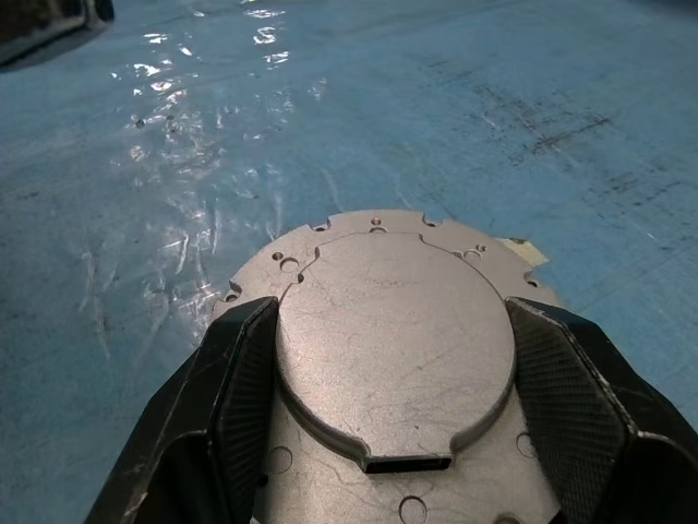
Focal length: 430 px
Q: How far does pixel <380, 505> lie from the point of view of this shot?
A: 3 inches
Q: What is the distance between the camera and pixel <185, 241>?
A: 7 inches
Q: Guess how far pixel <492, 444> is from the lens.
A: 3 inches
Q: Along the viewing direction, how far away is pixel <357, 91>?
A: 10 inches
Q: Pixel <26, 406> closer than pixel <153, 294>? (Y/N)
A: Y
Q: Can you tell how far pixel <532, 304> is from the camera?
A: 4 inches
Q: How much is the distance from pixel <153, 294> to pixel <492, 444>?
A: 5 inches
